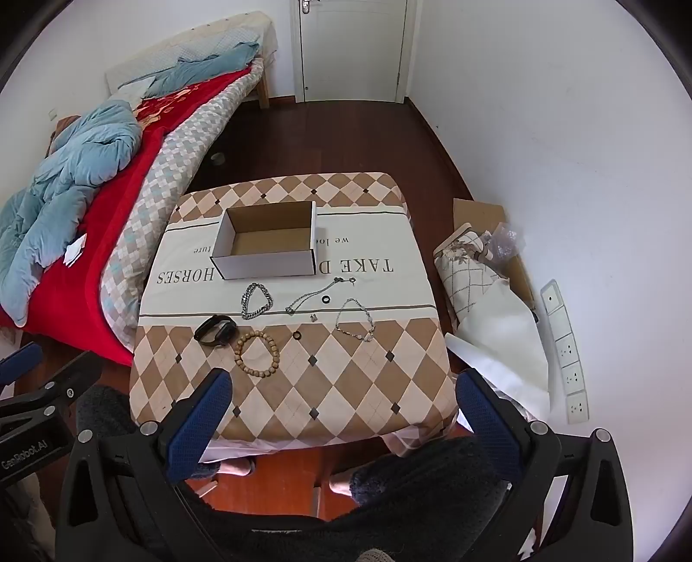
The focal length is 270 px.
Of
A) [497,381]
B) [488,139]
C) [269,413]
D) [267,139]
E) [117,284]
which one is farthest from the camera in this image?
[267,139]

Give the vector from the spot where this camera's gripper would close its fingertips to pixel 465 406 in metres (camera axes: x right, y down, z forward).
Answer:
(0.048, 0.009, -0.036)

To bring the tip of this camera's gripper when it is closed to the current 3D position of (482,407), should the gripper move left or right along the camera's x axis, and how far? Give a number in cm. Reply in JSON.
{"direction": "right", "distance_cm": 4.8}

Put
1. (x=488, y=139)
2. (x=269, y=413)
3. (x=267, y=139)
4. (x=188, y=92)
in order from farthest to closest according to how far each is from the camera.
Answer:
(x=267, y=139) → (x=188, y=92) → (x=488, y=139) → (x=269, y=413)

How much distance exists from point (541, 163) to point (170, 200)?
1.16m

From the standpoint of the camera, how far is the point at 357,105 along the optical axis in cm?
180.5

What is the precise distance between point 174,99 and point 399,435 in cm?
191.9

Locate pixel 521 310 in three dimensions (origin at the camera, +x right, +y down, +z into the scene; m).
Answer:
(0.556, 0.052, 0.706)

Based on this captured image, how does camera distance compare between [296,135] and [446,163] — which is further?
[296,135]

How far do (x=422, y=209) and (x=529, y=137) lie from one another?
0.64 metres

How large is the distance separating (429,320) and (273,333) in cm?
26.1

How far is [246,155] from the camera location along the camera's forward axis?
1.41 m

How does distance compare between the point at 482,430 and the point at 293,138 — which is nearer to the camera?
the point at 482,430

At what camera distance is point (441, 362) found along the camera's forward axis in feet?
1.32

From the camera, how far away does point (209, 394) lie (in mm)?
85

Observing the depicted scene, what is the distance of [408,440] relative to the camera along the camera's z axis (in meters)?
0.39

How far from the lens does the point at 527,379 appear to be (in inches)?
22.95

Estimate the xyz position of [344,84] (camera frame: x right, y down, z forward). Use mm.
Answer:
(-2, -1745, 1714)

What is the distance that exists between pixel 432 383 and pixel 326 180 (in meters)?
0.51

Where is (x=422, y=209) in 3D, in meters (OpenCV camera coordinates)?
(0.377, -0.407, 1.200)

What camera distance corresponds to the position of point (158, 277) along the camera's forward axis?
46.8 centimetres

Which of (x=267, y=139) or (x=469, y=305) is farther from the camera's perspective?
(x=267, y=139)

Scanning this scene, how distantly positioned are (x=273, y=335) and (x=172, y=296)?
0.23 metres

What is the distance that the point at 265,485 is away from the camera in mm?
632

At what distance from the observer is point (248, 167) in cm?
134.5

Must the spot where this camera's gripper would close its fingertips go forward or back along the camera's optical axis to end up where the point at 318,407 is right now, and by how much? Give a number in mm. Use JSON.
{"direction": "forward", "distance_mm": 237}

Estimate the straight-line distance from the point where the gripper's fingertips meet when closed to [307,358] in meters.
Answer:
0.29
